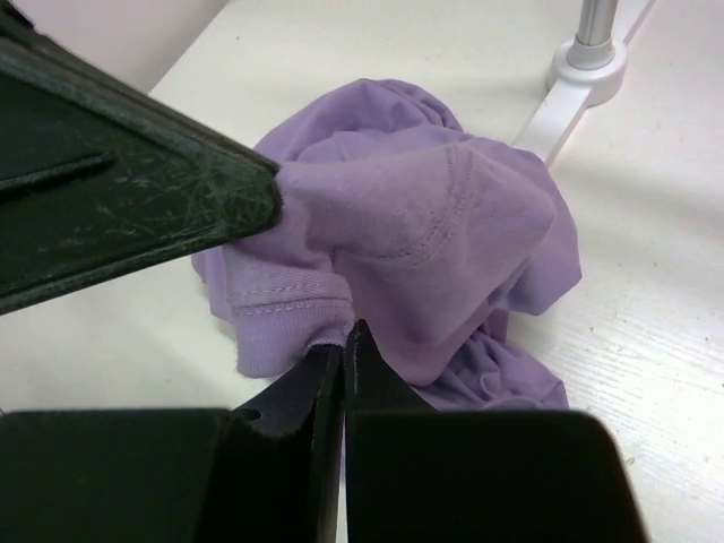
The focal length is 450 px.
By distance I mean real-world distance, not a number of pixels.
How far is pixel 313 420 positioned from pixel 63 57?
0.087 metres

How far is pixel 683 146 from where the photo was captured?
0.331 m

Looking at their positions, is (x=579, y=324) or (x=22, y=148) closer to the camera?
(x=22, y=148)

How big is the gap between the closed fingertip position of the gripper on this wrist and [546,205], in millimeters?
97

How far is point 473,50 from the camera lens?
44.8 centimetres

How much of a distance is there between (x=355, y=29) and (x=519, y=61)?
8.24 inches

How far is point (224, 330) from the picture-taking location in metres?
0.390

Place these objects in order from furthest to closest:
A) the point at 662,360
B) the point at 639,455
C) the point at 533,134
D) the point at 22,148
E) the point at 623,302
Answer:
1. the point at 533,134
2. the point at 623,302
3. the point at 662,360
4. the point at 22,148
5. the point at 639,455

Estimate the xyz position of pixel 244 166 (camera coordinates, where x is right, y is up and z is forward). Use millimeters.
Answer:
(-25, 22, 93)

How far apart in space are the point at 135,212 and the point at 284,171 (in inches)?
1.47

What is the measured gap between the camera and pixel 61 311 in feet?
1.541

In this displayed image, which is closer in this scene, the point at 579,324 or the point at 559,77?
the point at 579,324

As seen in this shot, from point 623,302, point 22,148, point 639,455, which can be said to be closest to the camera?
point 639,455

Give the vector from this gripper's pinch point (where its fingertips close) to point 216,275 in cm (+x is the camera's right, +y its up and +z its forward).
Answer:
(-10.9, 1.9, 19.6)

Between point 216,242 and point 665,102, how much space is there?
0.395 metres

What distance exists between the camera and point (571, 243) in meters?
0.267

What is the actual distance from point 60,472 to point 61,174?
78 millimetres

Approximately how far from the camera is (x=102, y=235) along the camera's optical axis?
9.3 cm

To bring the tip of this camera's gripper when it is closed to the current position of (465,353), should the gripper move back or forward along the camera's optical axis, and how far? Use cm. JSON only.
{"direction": "forward", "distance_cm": 13.6}

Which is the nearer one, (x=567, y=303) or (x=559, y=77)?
(x=567, y=303)

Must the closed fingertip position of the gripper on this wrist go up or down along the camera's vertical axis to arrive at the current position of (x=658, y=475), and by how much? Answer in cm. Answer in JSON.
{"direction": "down", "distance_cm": 9.3}

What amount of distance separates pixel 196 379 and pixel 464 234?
29.9 centimetres

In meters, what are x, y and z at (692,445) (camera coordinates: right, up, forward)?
(0.186, -0.096, 0.250)

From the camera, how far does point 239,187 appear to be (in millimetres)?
94

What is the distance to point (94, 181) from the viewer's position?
0.298 ft

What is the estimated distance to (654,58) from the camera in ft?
1.230

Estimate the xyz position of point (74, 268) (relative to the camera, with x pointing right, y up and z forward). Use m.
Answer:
(-0.061, 0.001, 0.093)
